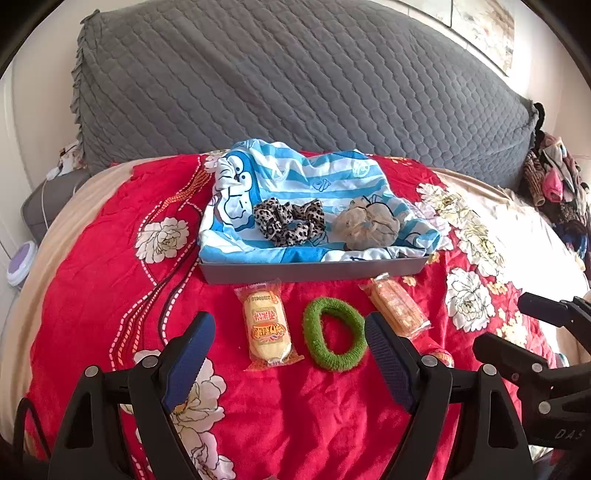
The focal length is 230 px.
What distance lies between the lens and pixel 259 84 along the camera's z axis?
47.7 centimetres

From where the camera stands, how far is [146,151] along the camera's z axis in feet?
1.696

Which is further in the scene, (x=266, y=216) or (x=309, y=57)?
(x=309, y=57)

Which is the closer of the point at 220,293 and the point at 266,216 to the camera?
the point at 220,293

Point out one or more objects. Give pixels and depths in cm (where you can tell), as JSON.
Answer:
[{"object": "orange wrapped biscuit", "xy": [397, 307], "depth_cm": 22.9}, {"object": "green hair ring", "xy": [332, 334]}, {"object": "beige scrunchie", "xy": [368, 223], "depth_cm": 28.9}, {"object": "grey tray", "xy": [314, 271], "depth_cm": 26.8}, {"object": "small purple-topped container", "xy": [20, 264]}, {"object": "blue striped cartoon cloth", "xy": [307, 181], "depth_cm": 39.6}]

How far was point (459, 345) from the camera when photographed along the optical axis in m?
0.213

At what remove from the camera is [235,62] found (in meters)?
0.425

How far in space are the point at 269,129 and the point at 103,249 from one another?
0.504 metres

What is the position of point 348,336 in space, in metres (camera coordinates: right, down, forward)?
(0.060, 0.089, 0.230)

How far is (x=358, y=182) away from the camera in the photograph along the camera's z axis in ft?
1.308

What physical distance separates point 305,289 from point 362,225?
112 mm

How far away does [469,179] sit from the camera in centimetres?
64.7

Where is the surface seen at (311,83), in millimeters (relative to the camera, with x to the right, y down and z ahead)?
(51, -463, 496)

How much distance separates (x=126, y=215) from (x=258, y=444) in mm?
380

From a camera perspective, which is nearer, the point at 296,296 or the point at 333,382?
the point at 333,382

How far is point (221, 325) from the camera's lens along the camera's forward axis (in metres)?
0.232

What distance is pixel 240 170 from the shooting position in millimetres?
363

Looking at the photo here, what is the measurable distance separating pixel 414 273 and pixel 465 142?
0.770 meters
